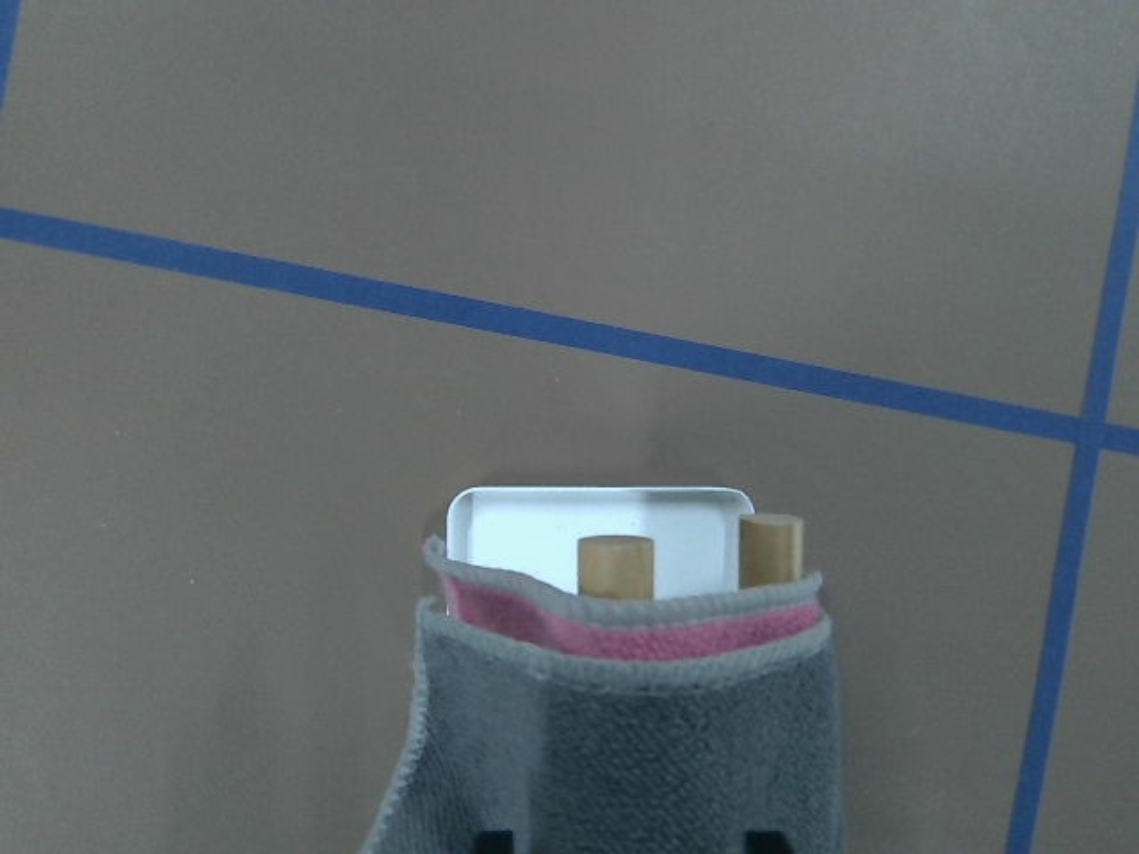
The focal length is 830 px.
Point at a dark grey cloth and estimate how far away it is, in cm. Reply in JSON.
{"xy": [566, 751], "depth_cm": 15.3}
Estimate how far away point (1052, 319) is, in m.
0.306
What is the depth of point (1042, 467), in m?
0.307
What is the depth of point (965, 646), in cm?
30.5
